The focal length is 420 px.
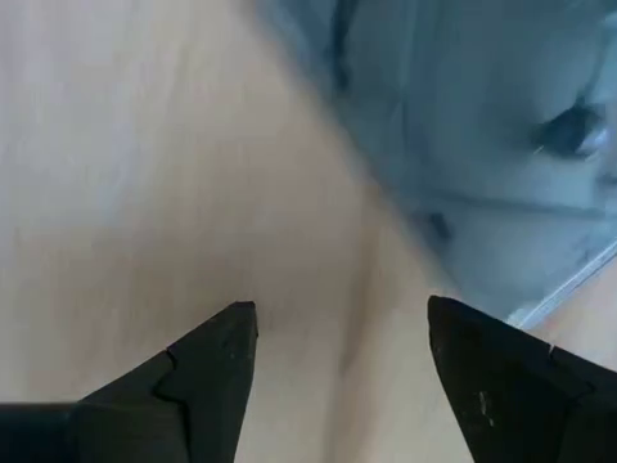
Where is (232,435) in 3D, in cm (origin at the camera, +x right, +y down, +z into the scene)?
(-1.5, 4.1, 8.2)

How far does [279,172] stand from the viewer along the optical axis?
8.9cm

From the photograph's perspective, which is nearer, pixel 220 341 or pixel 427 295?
pixel 220 341

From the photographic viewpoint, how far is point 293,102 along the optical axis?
8.8cm

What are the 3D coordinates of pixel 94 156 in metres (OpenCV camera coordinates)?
(-0.042, -0.015, 0.081)

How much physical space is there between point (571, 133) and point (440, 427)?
0.08m

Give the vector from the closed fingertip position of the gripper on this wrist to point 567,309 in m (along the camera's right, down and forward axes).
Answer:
(0.060, 0.000, 0.000)

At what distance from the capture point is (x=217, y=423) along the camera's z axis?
7.3 centimetres

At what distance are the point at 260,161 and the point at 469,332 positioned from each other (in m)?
0.06

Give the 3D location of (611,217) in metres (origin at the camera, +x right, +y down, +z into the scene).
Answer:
(0.078, -0.003, 0.108)

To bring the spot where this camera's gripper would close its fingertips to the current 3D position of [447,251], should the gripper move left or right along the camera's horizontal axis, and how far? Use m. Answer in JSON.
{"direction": "right", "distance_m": 0.025}

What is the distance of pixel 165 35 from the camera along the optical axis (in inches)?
3.17

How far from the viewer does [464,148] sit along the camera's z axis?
3.79 inches

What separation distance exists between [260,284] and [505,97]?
7.1 cm

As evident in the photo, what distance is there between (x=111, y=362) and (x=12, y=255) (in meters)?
0.03

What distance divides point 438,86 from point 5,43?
3.37 inches

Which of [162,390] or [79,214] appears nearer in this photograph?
[162,390]

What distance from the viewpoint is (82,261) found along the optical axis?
0.260ft

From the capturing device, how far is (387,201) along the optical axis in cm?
9.4

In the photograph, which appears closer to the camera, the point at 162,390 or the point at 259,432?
the point at 162,390

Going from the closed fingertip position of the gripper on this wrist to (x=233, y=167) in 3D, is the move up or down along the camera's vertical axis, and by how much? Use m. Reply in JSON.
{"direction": "up", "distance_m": 0.033}

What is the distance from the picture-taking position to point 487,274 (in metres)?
0.10

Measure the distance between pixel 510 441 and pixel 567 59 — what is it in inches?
3.43

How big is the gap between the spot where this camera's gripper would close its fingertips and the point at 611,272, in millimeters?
73

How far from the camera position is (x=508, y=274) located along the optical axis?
4.09 inches
